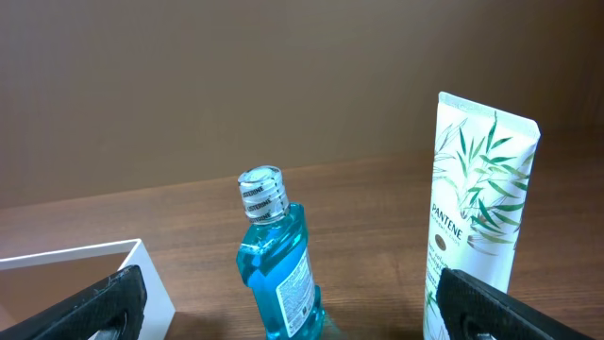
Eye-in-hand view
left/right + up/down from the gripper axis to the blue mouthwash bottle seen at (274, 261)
0.018 m left, then 0.074 m down
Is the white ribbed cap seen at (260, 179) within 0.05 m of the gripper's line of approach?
Yep
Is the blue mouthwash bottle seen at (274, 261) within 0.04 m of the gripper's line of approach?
Nope
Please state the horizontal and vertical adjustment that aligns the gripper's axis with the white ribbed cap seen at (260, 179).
0.026 m left, then 0.021 m down
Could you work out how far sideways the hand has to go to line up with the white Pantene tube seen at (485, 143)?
0.092 m right
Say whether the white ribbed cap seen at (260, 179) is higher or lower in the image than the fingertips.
Higher
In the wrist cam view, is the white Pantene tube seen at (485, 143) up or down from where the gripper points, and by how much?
0.020 m up
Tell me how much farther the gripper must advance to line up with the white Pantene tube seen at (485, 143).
0.071 m
